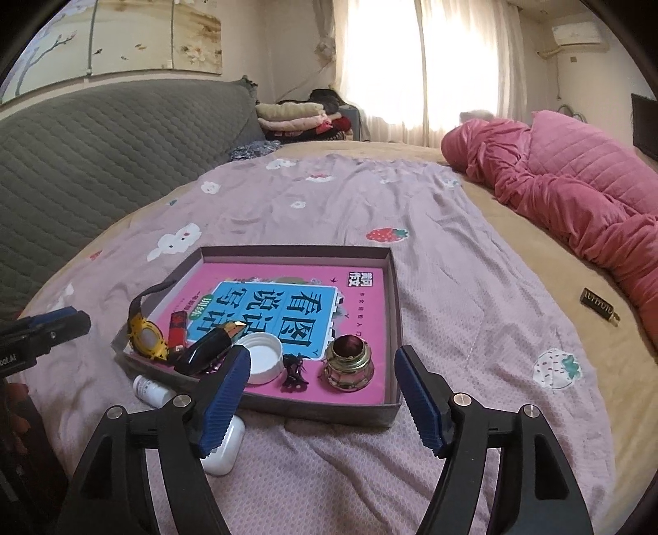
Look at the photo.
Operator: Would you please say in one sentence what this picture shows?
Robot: A pair of black gripper jaws with blue pads reaches towards a shallow box of small items on a bed in a bright bedroom.
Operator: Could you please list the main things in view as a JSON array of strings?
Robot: ["bed", "grey quilted headboard", "pink quilt", "stack of folded fabrics", "curtains", "air conditioner", "wall art panels", "shallow box with a pink and blue printed inside", "watch", "red lighter-like object", "white round lid", "small ornate metal pot", "small dark figurine", "white bottle-like objects", "small black and yellow object", "gripper jaws"]
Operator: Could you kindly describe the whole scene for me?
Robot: The scene is a bedroom with a large bed covered by a pale purple sheet, a grey quilted headboard on the left and a bunched pink quilt on the right. A shallow box with a pink and blue printed inside sits on the bed, holding small items such as a watch, a white lid and an ornate metal pot. Light comes through the curtains at the back, and black gripper jaws with blue pads are in the foreground.
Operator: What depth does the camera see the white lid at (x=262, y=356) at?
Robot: 22.3 cm
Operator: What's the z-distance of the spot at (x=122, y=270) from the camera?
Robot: 38.5 cm
